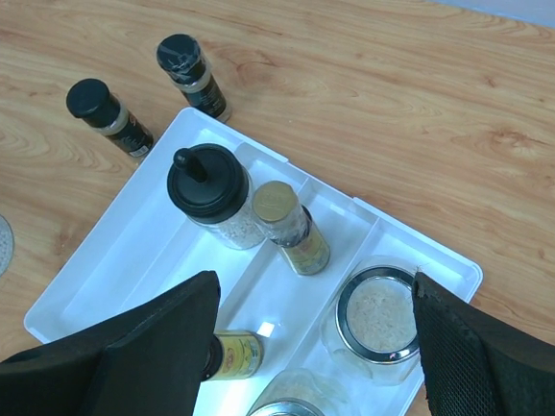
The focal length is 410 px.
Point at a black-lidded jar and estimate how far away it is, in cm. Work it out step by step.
Pixel: (180, 57)
Edges: (179, 89), (210, 70)
Size in the image = sqrt((210 - 179)**2 + (89 - 70)**2) = 36 px
Physical size ~ 3.5 cm
Distance from the camera = focal length * physical size / size in the image = 410 * 3.5 / 36 = 39.9 cm
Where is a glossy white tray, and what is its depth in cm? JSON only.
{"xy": [146, 249], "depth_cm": 43.8}
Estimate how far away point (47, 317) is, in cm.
40.9
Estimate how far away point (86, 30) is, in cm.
53.9
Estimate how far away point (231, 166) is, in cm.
33.1
